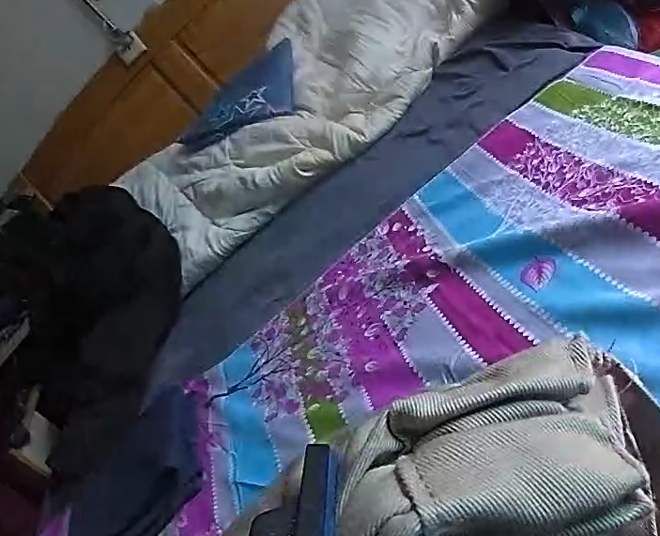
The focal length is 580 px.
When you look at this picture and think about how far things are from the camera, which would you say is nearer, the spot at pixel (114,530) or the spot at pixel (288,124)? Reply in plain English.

In the comparison between the spot at pixel (114,530) and the spot at pixel (288,124), the closer to the camera is the spot at pixel (114,530).

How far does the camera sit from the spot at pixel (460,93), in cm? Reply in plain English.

The camera sees the spot at pixel (460,93) at a depth of 103.0 centimetres.

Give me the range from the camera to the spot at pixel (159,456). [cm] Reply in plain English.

The camera depth at the spot at pixel (159,456) is 74.9 centimetres.

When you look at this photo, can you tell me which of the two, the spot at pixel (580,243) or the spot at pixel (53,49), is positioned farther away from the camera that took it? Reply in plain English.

Seen from the camera, of the spot at pixel (580,243) and the spot at pixel (53,49) the further one is the spot at pixel (53,49).

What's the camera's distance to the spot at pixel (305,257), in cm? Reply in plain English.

The spot at pixel (305,257) lies at roughly 98.1 centimetres from the camera.

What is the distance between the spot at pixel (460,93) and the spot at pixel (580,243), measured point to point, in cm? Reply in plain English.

Measured in 3D, the distance from the spot at pixel (460,93) to the spot at pixel (580,243) is 58.7 centimetres.

